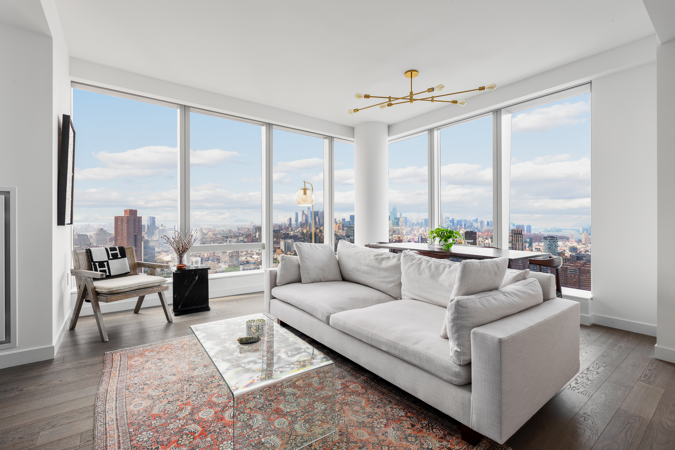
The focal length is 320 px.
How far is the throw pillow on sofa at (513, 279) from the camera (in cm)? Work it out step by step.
Edges: (501, 282), (531, 271)
Actual size ≈ 20.2 cm
Apparent size = √((531 - 501)² + (282 - 271)²) = 32 px
Depth = focal length × actual size / apparent size = 320 × 20.2 / 32 = 202.0 cm
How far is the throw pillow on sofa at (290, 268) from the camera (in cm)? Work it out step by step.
Edges: (283, 254), (283, 284)
Actual size ≈ 31.3 cm
Apparent size = 284 - 254 = 30 px
Depth = focal length × actual size / apparent size = 320 × 31.3 / 30 = 333.9 cm
